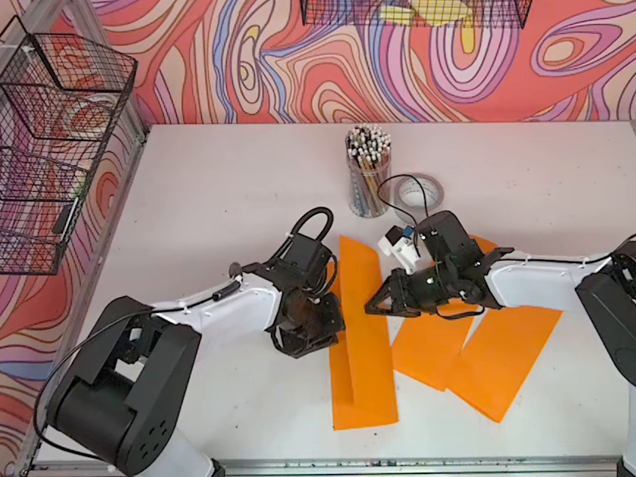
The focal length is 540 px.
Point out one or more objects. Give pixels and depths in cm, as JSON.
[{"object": "yellow sticky notes", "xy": [436, 6], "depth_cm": 93.1}]
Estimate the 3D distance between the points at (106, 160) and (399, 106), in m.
0.644
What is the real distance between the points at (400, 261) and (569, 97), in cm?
63.2
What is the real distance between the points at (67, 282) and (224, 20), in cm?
57.5
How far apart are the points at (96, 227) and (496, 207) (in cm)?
81.1
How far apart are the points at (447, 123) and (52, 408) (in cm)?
98.9
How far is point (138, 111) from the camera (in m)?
1.216
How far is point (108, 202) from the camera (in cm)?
114.5
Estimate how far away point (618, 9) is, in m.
1.057
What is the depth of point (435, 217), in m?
0.817
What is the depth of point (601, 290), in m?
0.529
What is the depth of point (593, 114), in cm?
126.3
